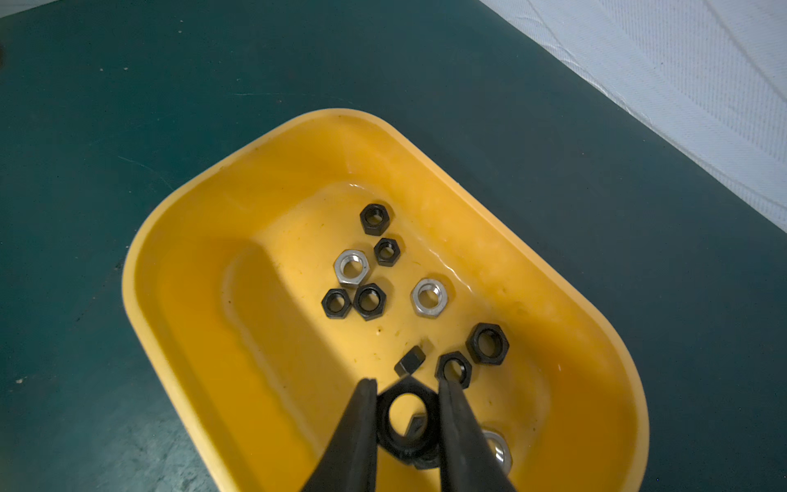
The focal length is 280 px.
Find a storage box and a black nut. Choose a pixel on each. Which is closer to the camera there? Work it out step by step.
Storage box: at (191, 239), depth: about 16.6 cm
Black nut: at (404, 448), depth: about 8.5 cm
Depths: 8.5 < 16.6
Closer: black nut
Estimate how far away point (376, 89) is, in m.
0.302
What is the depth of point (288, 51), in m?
0.318
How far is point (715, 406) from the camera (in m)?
0.189
